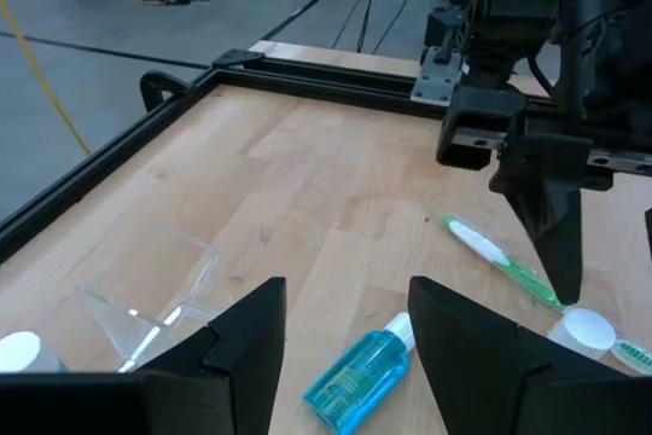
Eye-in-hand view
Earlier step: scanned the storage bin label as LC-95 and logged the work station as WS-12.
Input: How far forward of the tool tip is the teal bottle at 357,371, along the tool axis (millimeters)?
Output: 98
Input: how much to nudge the hand left or right for the green toothbrush at 504,261
Measure in millimeters. Count right as positive.
Output: 146
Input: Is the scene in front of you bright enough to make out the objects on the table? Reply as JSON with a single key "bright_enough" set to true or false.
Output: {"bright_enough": true}
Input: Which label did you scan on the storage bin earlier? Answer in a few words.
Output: LC-95
Input: lateral offset of the teal bottle at 357,371 from the gripper fingers (millimeters)? Positive means right.
Output: 19
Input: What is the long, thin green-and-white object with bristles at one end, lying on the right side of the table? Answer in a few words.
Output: A toothbrush
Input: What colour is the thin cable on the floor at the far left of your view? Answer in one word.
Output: Yellow
